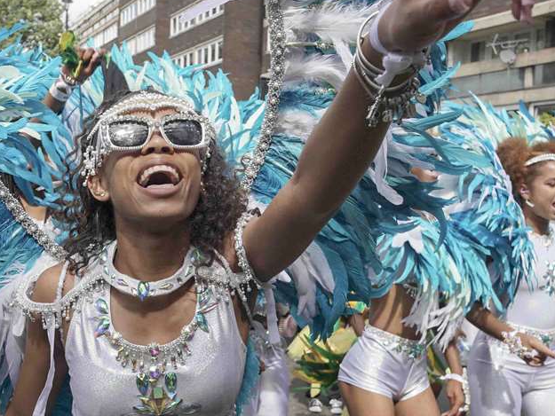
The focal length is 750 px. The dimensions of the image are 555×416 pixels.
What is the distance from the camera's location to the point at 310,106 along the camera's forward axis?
200cm

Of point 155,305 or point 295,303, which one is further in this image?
point 295,303

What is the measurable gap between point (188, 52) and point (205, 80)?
1506 inches

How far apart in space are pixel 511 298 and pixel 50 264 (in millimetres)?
2688

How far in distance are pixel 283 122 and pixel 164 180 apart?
1.42 ft

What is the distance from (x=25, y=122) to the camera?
2.28m

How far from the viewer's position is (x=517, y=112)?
4963 mm

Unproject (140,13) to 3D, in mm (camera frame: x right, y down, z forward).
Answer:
(-9362, -13148, 50491)

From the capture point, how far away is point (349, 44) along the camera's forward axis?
1.82 m

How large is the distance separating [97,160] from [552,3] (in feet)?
79.0

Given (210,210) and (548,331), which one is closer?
(210,210)

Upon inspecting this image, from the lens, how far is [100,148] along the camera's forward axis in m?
1.84

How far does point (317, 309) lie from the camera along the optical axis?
2.19 meters

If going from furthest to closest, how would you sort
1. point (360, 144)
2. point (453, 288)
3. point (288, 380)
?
point (288, 380), point (453, 288), point (360, 144)

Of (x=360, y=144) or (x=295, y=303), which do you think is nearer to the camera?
(x=360, y=144)

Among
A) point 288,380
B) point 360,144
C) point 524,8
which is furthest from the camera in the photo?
point 288,380

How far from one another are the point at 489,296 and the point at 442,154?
6.63 feet

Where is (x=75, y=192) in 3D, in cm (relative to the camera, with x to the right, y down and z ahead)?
(-55, -4, 201)

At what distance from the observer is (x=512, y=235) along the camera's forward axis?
3924mm

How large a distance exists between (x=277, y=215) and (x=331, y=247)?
0.45 meters

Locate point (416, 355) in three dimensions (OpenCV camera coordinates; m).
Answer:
(0.65, 0.71, 3.62)

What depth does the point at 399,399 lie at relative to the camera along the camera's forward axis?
11.8 feet

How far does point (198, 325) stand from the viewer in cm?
177
